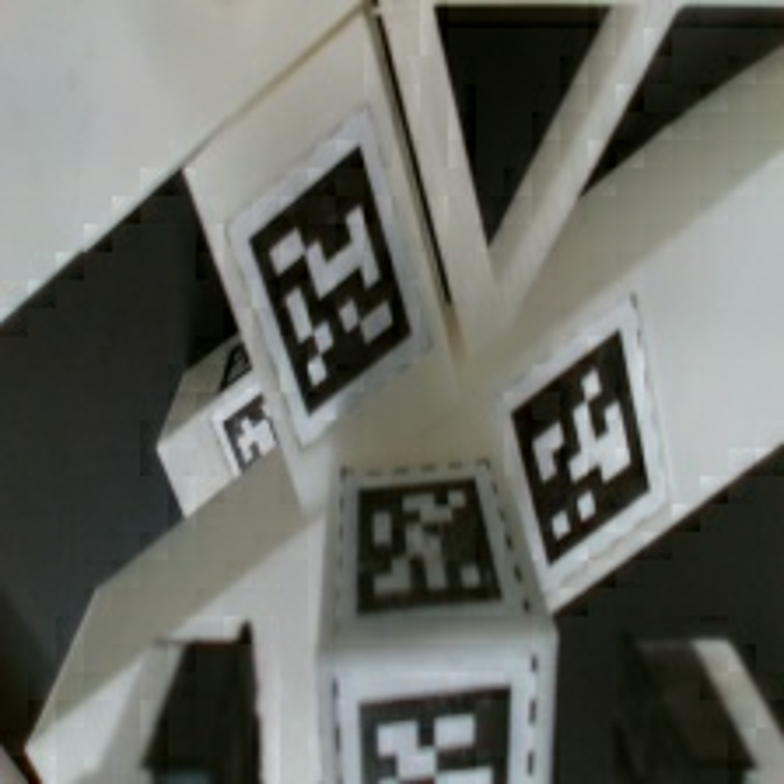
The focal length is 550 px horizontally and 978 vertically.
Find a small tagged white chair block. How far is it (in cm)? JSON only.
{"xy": [435, 656], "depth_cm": 7.1}
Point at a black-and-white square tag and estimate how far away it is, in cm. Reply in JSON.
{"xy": [327, 264], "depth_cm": 9.1}
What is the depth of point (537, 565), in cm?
10.5
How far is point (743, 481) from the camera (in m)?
0.214
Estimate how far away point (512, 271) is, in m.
0.101
